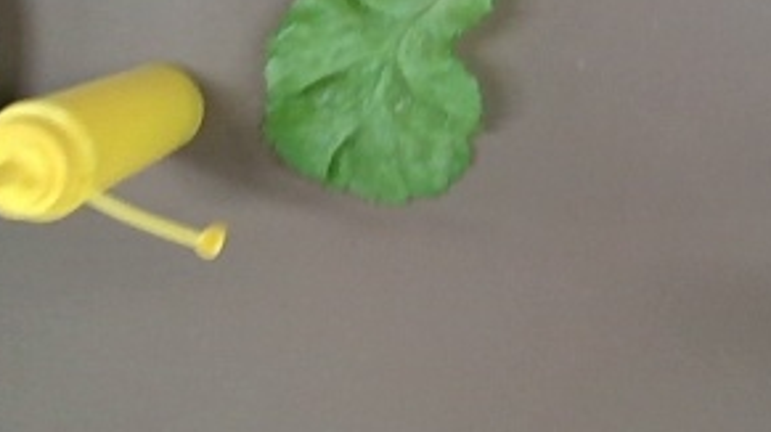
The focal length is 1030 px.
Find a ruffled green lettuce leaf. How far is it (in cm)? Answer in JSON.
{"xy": [382, 59], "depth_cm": 52.2}
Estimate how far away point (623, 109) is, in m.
0.531
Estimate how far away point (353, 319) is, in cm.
56.2
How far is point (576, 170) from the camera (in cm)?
53.9
